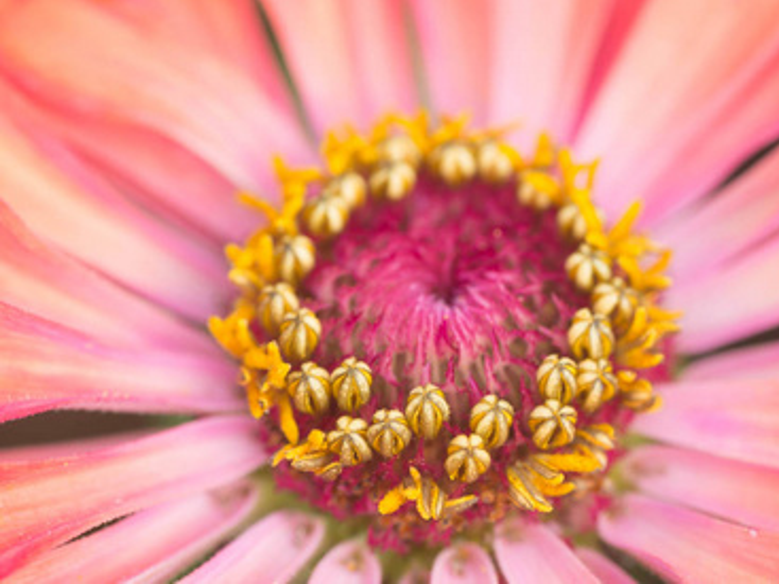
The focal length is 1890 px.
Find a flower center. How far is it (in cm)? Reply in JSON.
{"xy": [444, 330], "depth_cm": 9.3}
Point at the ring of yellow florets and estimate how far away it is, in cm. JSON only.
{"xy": [425, 408], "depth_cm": 9.0}
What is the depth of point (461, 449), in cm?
8.9
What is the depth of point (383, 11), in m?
0.106
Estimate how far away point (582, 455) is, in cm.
9.2
